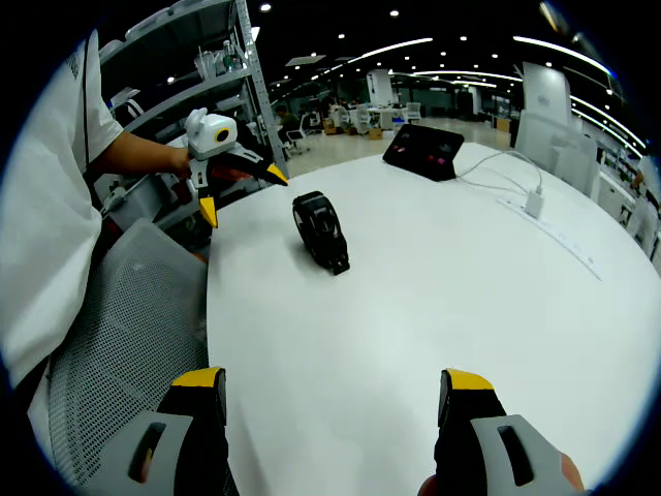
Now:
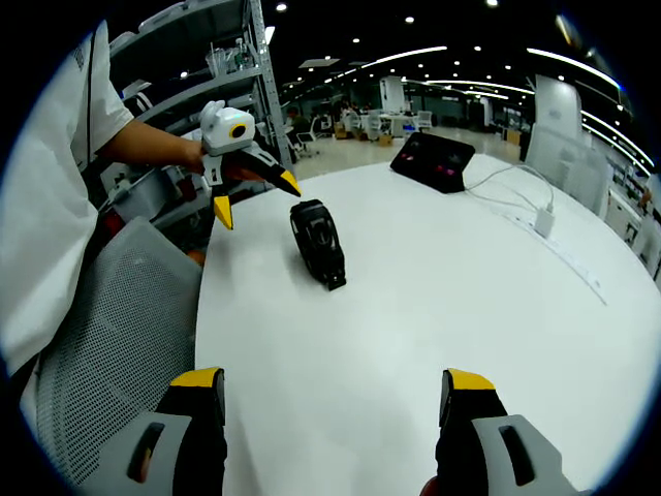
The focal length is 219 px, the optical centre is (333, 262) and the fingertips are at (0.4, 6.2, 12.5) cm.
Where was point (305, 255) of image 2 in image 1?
[308, 244]
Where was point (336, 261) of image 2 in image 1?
[339, 248]
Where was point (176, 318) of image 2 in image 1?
[183, 316]
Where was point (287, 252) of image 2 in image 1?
[291, 242]
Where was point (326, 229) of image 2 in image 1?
[329, 218]
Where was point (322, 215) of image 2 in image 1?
[324, 205]
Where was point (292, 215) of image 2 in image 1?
[295, 207]
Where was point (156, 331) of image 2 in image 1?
[165, 329]
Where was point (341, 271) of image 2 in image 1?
[345, 256]
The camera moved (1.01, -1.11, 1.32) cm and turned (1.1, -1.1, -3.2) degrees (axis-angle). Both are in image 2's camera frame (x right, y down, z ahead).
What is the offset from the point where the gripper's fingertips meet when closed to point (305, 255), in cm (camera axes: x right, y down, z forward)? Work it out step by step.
Same point in image 1: (308, 244)
Lens distortion: small
Without the rotation = (308, 244) rotated by (-1.1, 1.1, 3.2) degrees = (313, 247)
Parallax in x = 313 - 305 = 8 px, too small to triangulate
Depth by eye: about 27.8 cm
Right of the camera = (x - centre x) * depth / focal length = (305 - 333) * 27.8 / 219 = -3.6 cm
Down from the camera = (y - centre y) * depth / focal length = (255 - 262) * 27.8 / 219 = -0.9 cm
Offset = (right, down, depth) - fingertips = (-3.6, -0.9, 27.8) - (0.4, 6.2, 12.5) = (-4.0, -7.1, 15.3) cm
Is that point where the fingertips would close? no
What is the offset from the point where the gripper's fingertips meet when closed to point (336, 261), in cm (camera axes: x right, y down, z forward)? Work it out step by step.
Same point in image 1: (339, 248)
Lens distortion: small
Without the rotation = (339, 248) rotated by (-1.1, 1.1, 3.2) degrees = (344, 253)
Parallax in x = 344 - 336 = 8 px, too small to triangulate
Depth by eye: about 26.4 cm
Right of the camera = (x - centre x) * depth / focal length = (336 - 333) * 26.4 / 219 = 0.4 cm
Down from the camera = (y - centre y) * depth / focal length = (261 - 262) * 26.4 / 219 = -0.1 cm
Offset = (right, down, depth) - fingertips = (0.4, -0.1, 26.4) - (0.4, 6.2, 12.5) = (0.0, -6.3, 13.9) cm
Is that point where the fingertips would close? no
